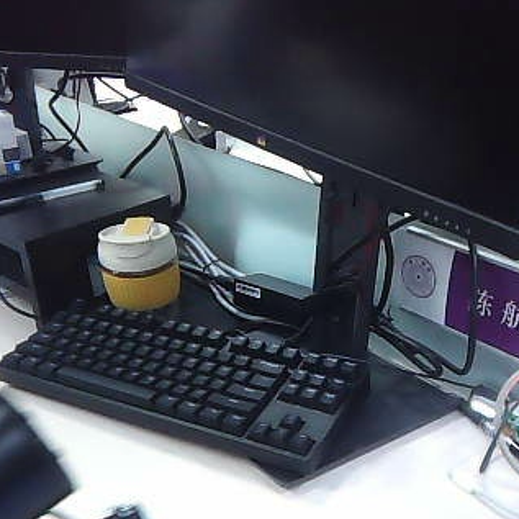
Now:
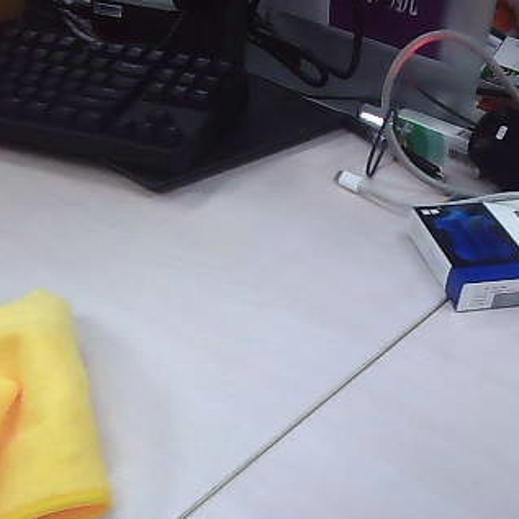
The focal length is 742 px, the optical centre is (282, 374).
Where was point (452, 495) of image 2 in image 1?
out of view
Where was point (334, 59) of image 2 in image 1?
[450, 356]
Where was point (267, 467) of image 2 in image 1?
out of view
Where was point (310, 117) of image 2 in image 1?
[426, 405]
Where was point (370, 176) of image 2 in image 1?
[483, 473]
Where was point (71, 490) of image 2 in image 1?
out of view
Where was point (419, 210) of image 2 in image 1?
out of view
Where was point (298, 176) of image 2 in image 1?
[415, 469]
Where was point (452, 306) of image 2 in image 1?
out of view
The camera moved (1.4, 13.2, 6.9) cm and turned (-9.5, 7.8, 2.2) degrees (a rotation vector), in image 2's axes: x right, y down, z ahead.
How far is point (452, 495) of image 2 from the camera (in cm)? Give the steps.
In image 1: out of view, so can't triangulate
Depth by eye ≈ 36.2 cm
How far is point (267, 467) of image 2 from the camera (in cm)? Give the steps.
In image 1: out of view, so can't triangulate
Depth by eye ≈ 36.9 cm
